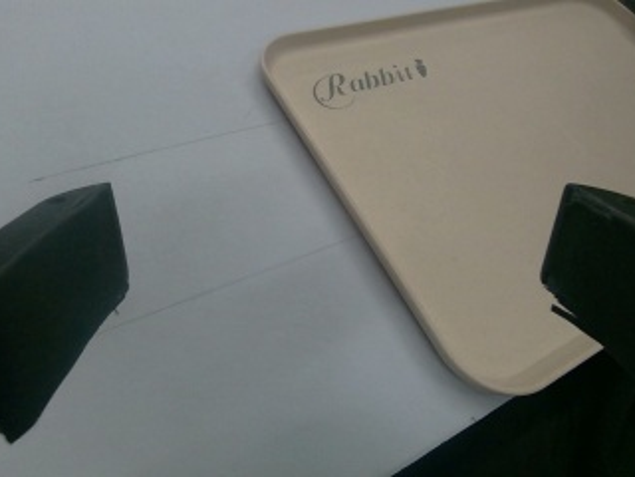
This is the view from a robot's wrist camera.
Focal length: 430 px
**Question:** What's the distance from my viewpoint to the beige tray at (499, 179)? (Unit: m)
**Answer:** around 0.277 m

**Question:** what is distance of the surface at (481, 305) to the camera
(Unit: m)
**Answer:** around 0.229 m

**Question:** What's the camera's distance to the surface at (215, 171)? (Unit: m)
**Answer:** around 0.242 m

**Question:** Please tell me the depth of the surface at (465, 213) as seen from the camera. (Unit: m)
**Answer:** around 0.257 m

